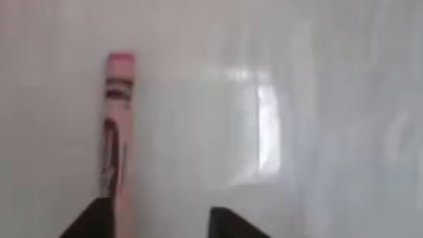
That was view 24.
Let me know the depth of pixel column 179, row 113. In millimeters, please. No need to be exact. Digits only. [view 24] 182
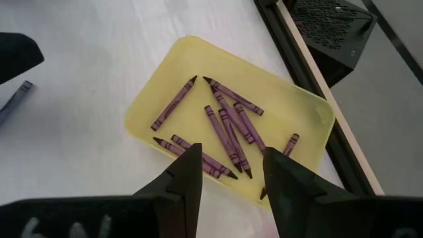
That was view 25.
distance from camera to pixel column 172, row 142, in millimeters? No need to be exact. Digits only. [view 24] 180
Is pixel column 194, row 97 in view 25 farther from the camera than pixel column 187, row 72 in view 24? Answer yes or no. yes
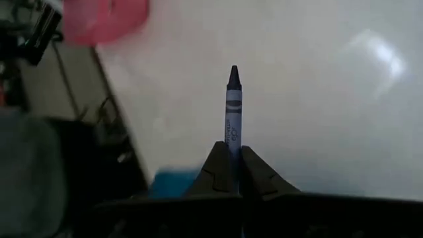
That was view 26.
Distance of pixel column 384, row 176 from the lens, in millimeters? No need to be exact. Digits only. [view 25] 1155
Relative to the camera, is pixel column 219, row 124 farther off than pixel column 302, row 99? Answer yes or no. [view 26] yes
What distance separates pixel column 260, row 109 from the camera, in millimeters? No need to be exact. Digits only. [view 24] 189
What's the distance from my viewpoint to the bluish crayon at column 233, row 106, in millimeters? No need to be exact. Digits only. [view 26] 99
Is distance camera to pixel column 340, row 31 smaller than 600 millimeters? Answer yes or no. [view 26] yes
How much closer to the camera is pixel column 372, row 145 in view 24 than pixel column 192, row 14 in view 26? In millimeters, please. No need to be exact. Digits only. 177
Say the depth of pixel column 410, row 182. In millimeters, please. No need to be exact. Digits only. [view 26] 209
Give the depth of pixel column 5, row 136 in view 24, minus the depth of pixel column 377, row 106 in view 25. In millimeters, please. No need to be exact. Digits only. -1131
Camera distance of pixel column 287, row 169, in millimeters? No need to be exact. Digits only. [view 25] 78
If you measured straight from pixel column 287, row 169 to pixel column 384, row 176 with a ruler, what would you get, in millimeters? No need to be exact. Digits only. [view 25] 1436
